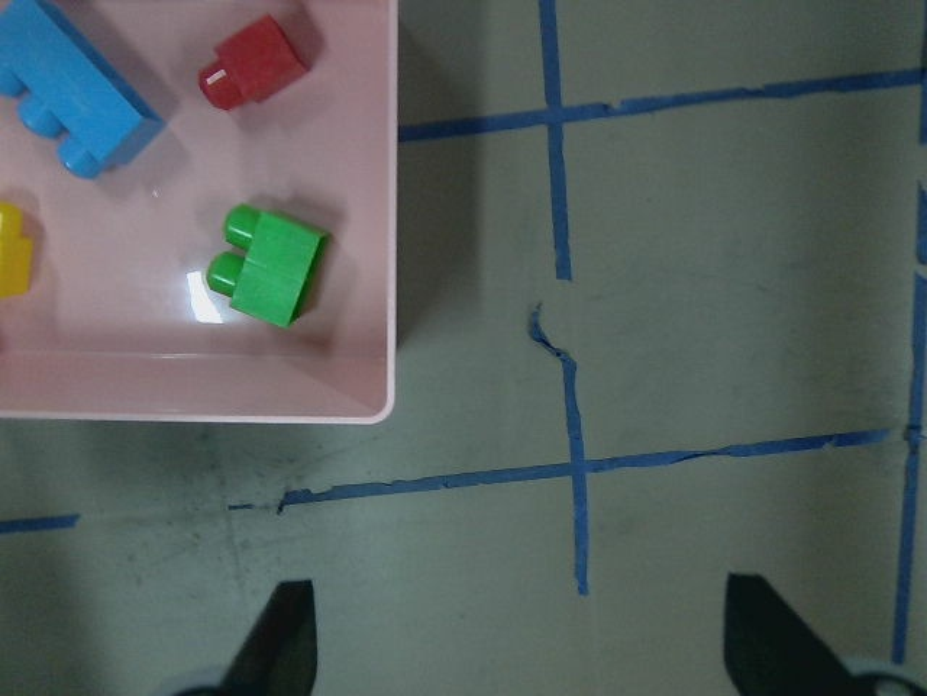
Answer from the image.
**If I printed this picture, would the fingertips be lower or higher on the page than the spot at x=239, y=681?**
Higher

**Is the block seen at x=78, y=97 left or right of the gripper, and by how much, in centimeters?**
Left by 23.4 centimeters

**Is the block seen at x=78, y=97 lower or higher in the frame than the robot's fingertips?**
Higher

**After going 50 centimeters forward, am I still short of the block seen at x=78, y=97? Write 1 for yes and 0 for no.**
0

